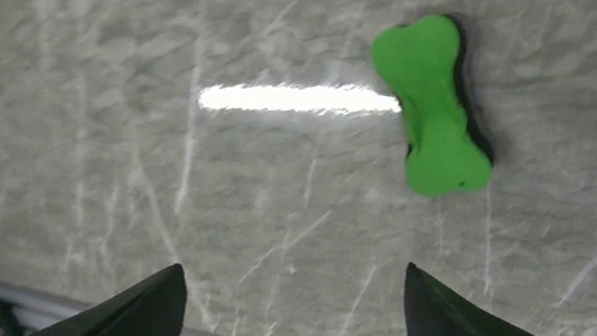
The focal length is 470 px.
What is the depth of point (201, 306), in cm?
34.4
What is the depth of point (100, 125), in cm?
29.4
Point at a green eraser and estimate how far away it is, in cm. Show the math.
Location: (417, 58)
Edge pixels: (412, 25), (452, 190)
Span in the image = sqrt((452 - 412)^2 + (190 - 25)^2) = 170 px
Real span: about 7.1 cm
Depth = focal length * real span / span in the image = 470 * 7.1 / 170 = 19.6 cm
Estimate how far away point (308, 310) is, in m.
0.303
